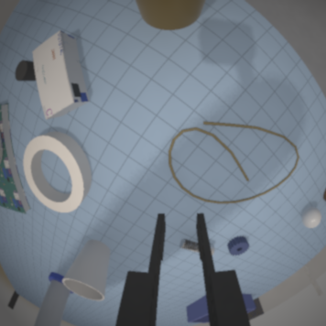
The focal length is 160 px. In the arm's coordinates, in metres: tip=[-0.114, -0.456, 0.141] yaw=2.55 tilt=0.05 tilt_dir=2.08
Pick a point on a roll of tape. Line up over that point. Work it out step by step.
Roll of tape: at (73, 164)
Going straight down, the gripper lands at: (178, 189)
Offset right in the image ≈ -0.121 m
Offset up in the image ≈ 0.046 m
Image right, in the arm's axes = (cos(yaw), sin(yaw)) = (cos(2.55), sin(2.55)) = (-0.830, 0.558)
Image up, in the arm's axes = (-sin(yaw), cos(yaw)) = (-0.558, -0.830)
Move = offset right × image right + offset up × image up = -0.121 × (-0.830, 0.558) + 0.046 × (-0.558, -0.830) = (0.075, -0.106) m
Goal = tip + move = (-0.114, -0.456) + (0.075, -0.106) = (-0.039, -0.562) m
Length of the move = √(0.075² + (-0.106)²) = 0.130 m
Already lined up (within 0.02 m)? 0.130 ≥ 0.02, so no
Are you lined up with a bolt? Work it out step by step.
Bolt: at (192, 245)
Going straight down, the gripper lands at: (178, 189)
Offset right in the image ≈ 0.020 m
Offset up in the image ≈ -0.090 m
Image right, in the arm's axes = (cos(yaw), sin(yaw)) = (cos(2.55), sin(2.55)) = (-0.830, 0.558)
Image up, in the arm's axes = (-sin(yaw), cos(yaw)) = (-0.558, -0.830)
Move = offset right × image right + offset up × image up = 0.020 × (-0.830, 0.558) + (-0.090) × (-0.558, -0.830) = (0.034, 0.086) m
Goal = tip + move = (-0.114, -0.456) + (0.034, 0.086) = (-0.080, -0.370) m
Length of the move = √(0.034² + 0.086²) = 0.092 m
Lined up (within 0.02 m)? 0.092 ≥ 0.02, so no
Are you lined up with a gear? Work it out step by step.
Gear: at (236, 244)
Going straight down, the gripper lands at: (178, 189)
Offset right in the image ≈ 0.092 m
Offset up in the image ≈ -0.098 m
Image right, in the arm's axes = (cos(yaw), sin(yaw)) = (cos(2.55), sin(2.55)) = (-0.830, 0.558)
Image up, in the arm's axes = (-sin(yaw), cos(yaw)) = (-0.558, -0.830)
Move = offset right × image right + offset up × image up = 0.092 × (-0.830, 0.558) + (-0.098) × (-0.558, -0.830) = (-0.022, 0.133) m
Goal = tip + move = (-0.114, -0.456) + (-0.022, 0.133) = (-0.136, -0.323) m
Length of the move = √((-0.022)² + 0.133²) = 0.135 m
Lined up (within 0.02 m)? 0.135 ≥ 0.02, so no
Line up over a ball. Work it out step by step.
Ball: at (311, 217)
Going straight down, the gripper lands at: (178, 189)
Offset right in the image ≈ 0.226 m
Offset up in the image ≈ -0.052 m
Image right, in the arm's axes = (cos(yaw), sin(yaw)) = (cos(2.55), sin(2.55)) = (-0.830, 0.558)
Image up, in the arm's axes = (-sin(yaw), cos(yaw)) = (-0.558, -0.830)
Move = offset right × image right + offset up × image up = 0.226 × (-0.830, 0.558) + (-0.052) × (-0.558, -0.830) = (-0.159, 0.169) m
Goal = tip + move = (-0.114, -0.456) + (-0.159, 0.169) = (-0.273, -0.287) m
Length of the move = √((-0.159)² + 0.169²) = 0.232 m
Already lined up (within 0.02 m)? 0.232 ≥ 0.02, so no
